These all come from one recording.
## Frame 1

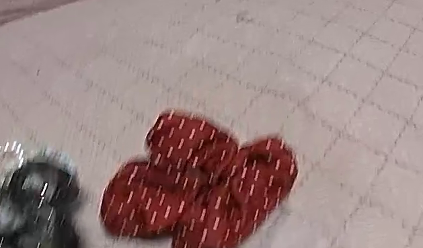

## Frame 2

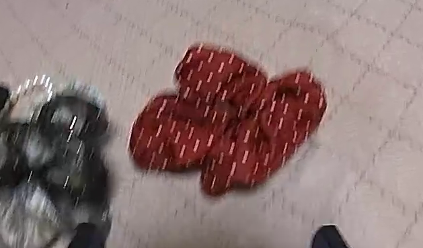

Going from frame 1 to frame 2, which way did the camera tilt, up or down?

down

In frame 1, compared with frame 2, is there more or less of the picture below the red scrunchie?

less

